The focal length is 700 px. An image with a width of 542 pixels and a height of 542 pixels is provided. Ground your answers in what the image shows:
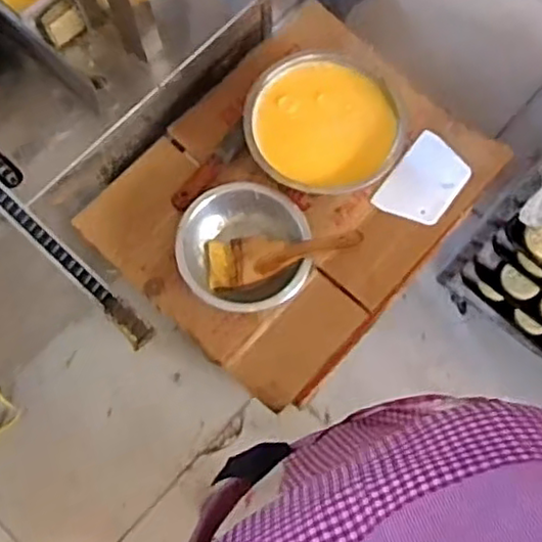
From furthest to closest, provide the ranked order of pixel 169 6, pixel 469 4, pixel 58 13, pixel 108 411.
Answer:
pixel 469 4
pixel 108 411
pixel 169 6
pixel 58 13

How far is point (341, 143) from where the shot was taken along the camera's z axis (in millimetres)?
1028

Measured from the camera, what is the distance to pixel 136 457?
145.2 centimetres

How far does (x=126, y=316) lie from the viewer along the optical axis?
2.747 feet

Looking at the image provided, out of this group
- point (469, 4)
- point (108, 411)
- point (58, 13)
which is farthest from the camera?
point (469, 4)

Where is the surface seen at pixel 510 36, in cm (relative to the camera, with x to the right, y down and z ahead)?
(57.9, -56.7, 169.3)

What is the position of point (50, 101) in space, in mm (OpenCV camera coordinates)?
(-334, -257, 1041)

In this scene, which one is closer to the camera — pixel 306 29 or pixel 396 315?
pixel 306 29

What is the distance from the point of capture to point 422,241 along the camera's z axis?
103.9 cm

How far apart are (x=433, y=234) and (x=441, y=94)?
34.95 inches

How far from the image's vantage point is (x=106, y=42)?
3.235ft

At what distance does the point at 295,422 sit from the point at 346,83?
72.0 centimetres

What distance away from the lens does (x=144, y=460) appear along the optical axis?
57.13 inches

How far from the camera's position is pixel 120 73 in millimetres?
990

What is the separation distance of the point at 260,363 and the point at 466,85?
112.5 centimetres

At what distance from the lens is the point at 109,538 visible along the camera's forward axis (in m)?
1.406

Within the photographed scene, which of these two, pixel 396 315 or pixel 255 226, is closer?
pixel 255 226

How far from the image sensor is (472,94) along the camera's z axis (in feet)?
5.850

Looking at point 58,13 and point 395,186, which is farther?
point 395,186

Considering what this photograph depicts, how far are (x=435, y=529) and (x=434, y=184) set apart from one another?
2.630 feet

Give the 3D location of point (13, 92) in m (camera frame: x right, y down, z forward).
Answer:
(-0.378, -0.262, 1.007)

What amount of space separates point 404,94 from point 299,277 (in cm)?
34.8

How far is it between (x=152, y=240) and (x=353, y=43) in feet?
1.439
